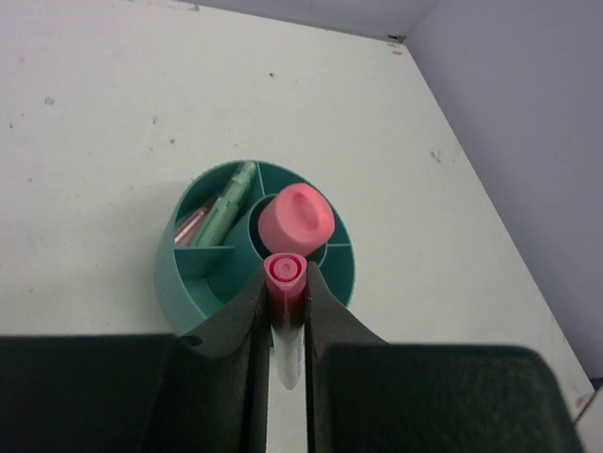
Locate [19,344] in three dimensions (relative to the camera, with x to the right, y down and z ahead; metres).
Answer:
(-0.027, 0.011, 0.034)

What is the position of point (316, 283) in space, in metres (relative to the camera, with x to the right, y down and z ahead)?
(0.003, 0.018, 0.121)

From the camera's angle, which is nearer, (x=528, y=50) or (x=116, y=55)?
(x=116, y=55)

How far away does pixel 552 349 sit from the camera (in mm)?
570

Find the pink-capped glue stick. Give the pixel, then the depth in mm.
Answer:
[295, 217], 218 mm

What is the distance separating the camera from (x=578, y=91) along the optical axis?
1.868 ft

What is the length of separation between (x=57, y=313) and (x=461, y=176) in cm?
61.1

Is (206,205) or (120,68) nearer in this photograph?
(206,205)

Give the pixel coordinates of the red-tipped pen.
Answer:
(287, 354)

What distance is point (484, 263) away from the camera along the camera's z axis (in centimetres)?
56.9

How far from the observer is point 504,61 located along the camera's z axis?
644 millimetres

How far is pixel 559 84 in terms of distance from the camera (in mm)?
587

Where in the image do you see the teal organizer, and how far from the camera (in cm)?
[179,283], 22.7 cm

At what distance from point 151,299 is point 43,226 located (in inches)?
3.93

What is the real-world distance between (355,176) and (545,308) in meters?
0.409

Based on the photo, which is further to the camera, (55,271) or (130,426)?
(55,271)

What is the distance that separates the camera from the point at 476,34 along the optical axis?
2.214ft

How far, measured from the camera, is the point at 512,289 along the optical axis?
57.9 cm

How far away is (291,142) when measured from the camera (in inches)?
18.15

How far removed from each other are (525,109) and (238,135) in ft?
1.678
